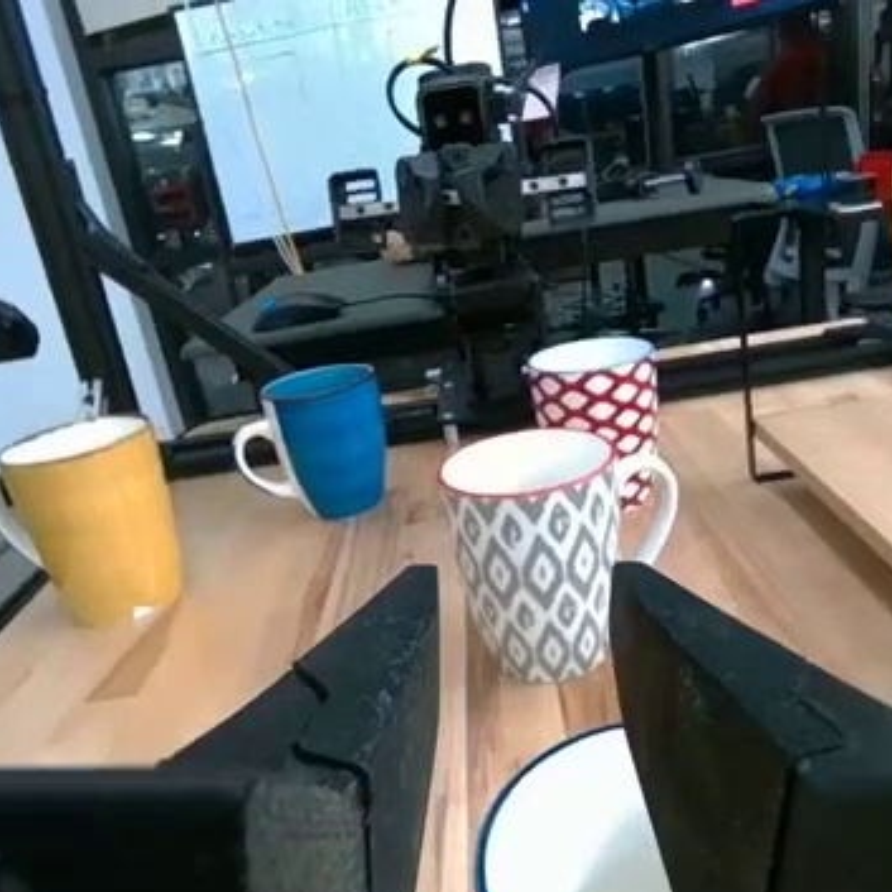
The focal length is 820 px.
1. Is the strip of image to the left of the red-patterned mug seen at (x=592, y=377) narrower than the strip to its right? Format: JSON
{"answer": "no"}
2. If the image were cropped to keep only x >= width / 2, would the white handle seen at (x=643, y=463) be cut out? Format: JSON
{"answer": "no"}
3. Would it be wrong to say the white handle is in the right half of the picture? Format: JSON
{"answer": "no"}
